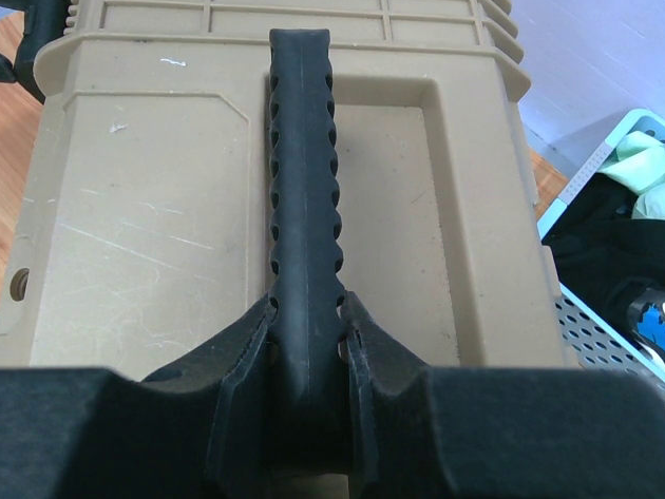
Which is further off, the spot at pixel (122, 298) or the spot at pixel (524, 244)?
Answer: the spot at pixel (524, 244)
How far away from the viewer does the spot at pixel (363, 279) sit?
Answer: 173 millimeters
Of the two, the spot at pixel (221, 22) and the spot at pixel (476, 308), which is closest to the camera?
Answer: the spot at pixel (476, 308)
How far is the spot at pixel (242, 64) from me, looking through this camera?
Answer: 185 millimeters
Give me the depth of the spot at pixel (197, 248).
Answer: 156 millimeters
